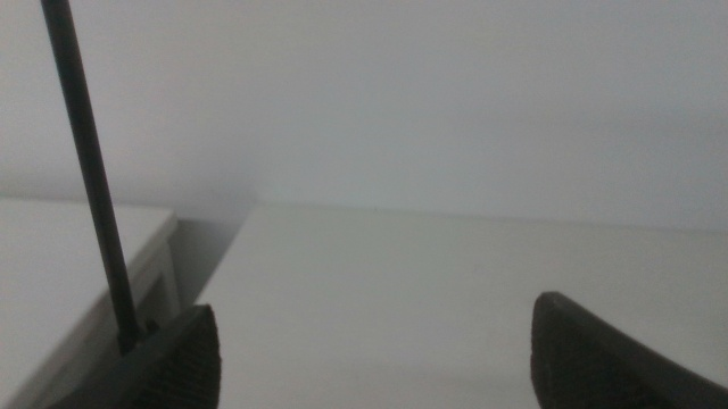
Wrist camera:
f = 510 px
How far does the thin dark rod @ [92, 170] sit from the point at [683, 118]?
637 millimeters.
Find the distance between the point at [568, 357] and the point at [412, 300].
445 millimeters.
Does the point at [654, 342] or the point at [683, 118] sit farther from the camera?
The point at [683, 118].
Guess how far the thin dark rod @ [92, 170] is from the lens.
447 millimeters.
Which is closer to where the photo was taken from, the point at [319, 311] or the point at [289, 381]?
The point at [289, 381].
closest to cam between the point at [159, 306] and the point at [412, 300]?
The point at [412, 300].
